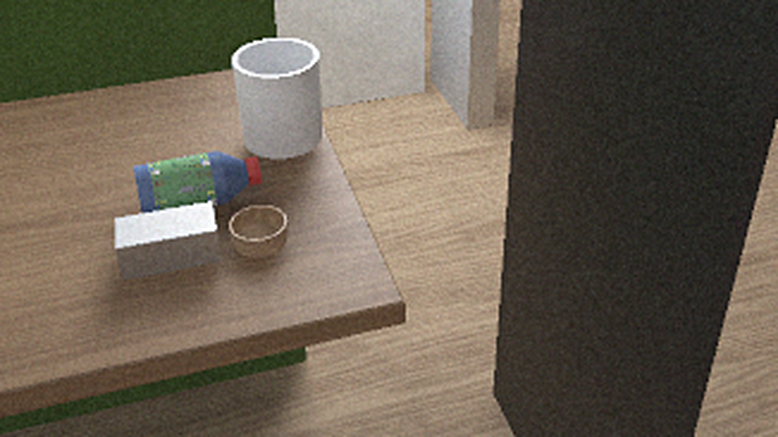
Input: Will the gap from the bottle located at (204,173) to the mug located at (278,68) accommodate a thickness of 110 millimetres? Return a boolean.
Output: false
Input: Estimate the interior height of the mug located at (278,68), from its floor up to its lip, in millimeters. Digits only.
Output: 101
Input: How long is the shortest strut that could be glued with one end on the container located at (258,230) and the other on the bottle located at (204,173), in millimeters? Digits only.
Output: 30
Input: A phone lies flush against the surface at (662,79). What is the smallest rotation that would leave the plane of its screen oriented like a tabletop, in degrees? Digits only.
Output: 90
